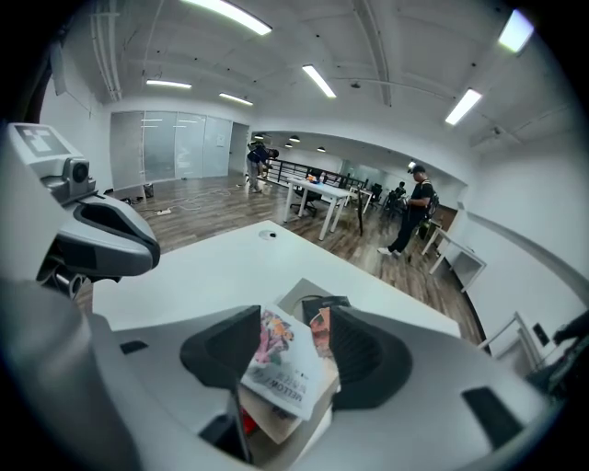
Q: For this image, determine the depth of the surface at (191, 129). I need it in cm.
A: approximately 320.1 cm
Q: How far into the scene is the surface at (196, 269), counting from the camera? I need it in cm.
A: approximately 26.8 cm
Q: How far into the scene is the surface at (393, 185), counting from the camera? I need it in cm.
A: approximately 437.2 cm
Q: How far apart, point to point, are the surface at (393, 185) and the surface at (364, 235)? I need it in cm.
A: approximately 342.6 cm
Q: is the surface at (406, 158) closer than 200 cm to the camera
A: no
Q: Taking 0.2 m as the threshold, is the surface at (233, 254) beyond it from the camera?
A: yes
